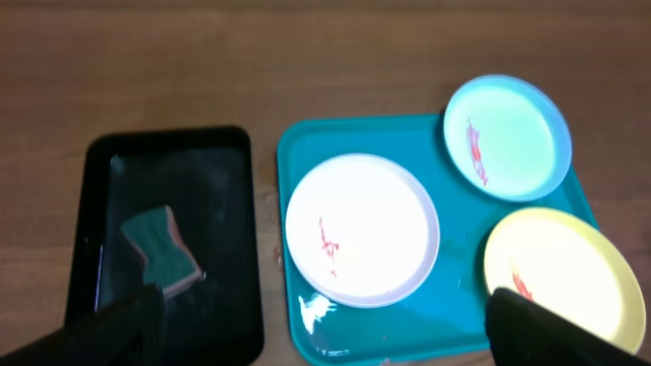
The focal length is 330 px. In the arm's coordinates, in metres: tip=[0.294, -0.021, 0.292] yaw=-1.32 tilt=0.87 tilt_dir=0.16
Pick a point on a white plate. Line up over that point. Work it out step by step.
White plate: at (360, 220)
Spot straight below the gripper: (295, 318)
Error right in the picture ≈ 0.076 m
Error up in the picture ≈ 0.116 m
Picture right, in the arm's axes = (cos(yaw), sin(yaw)) = (cos(-1.32), sin(-1.32)) = (0.248, -0.969)
Picture up, in the arm's axes = (-sin(yaw), cos(yaw)) = (0.969, 0.248)
Move = error right × picture right + error up × picture up = 0.076 × (0.248, -0.969) + 0.116 × (0.969, 0.248) = (0.131, -0.045) m
Target = tip + move = (0.294, -0.021) + (0.131, -0.045) = (0.425, -0.066) m
Length of the move = √(0.131² + (-0.045)²) = 0.139 m
Lined up before the move (within 0.02 m)? 0.139 ≥ 0.02, so no
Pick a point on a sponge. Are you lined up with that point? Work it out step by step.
Sponge: at (150, 230)
Spot straight below the gripper: (295, 318)
Error right in the picture ≈ -0.162 m
Error up in the picture ≈ 0.085 m
Picture right, in the arm's axes = (cos(yaw), sin(yaw)) = (cos(-1.32), sin(-1.32)) = (0.248, -0.969)
Picture up, in the arm's axes = (-sin(yaw), cos(yaw)) = (0.969, 0.248)
Move = error right × picture right + error up × picture up = -0.162 × (0.248, -0.969) + 0.085 × (0.969, 0.248) = (0.042, 0.178) m
Target = tip + move = (0.294, -0.021) + (0.042, 0.178) = (0.336, 0.157) m
Length of the move = √(0.042² + 0.178²) = 0.183 m
Lined up (within 0.02 m)? 0.183 ≥ 0.02, so no
